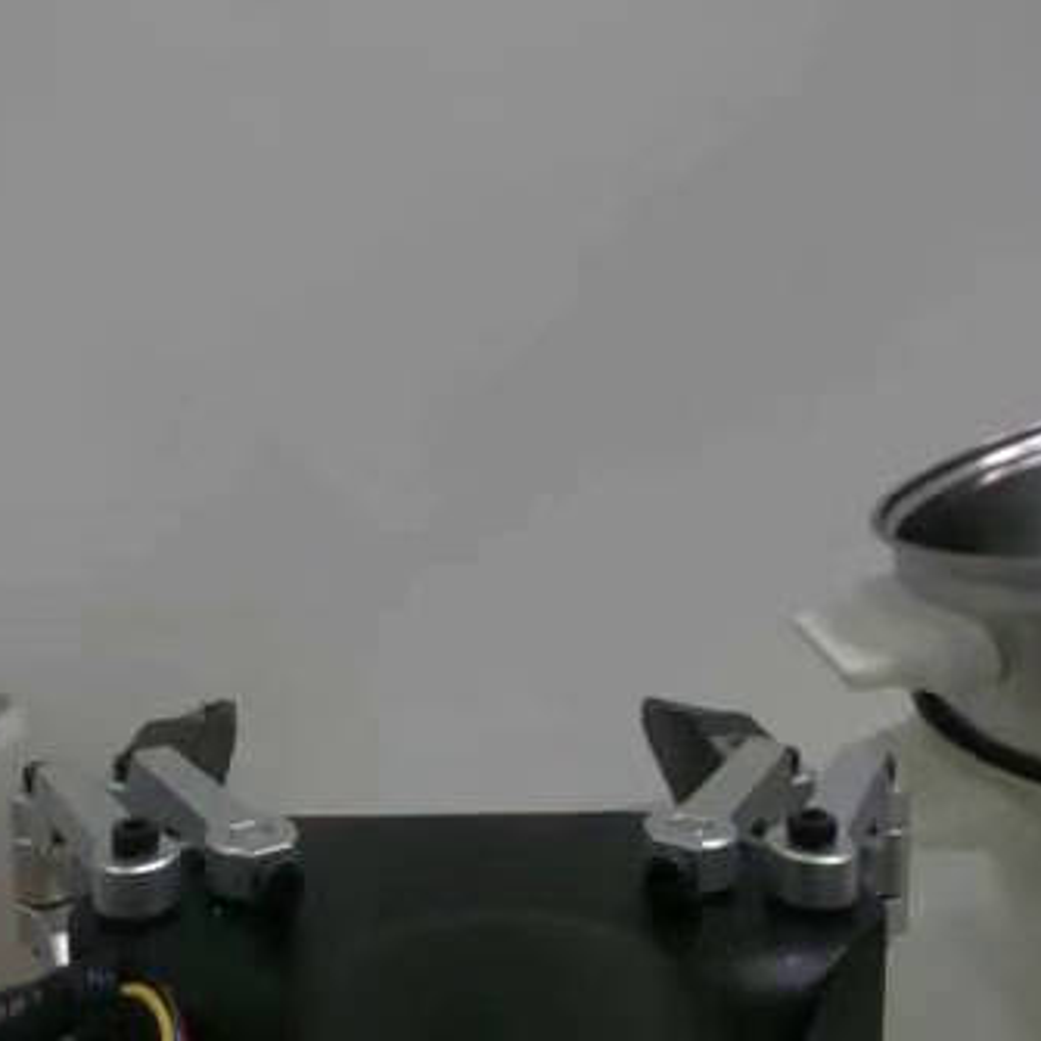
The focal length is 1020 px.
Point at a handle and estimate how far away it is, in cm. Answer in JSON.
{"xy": [887, 638], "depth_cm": 34.2}
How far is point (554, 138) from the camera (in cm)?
68.1
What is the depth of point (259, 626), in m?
0.740
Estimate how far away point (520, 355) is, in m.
0.696
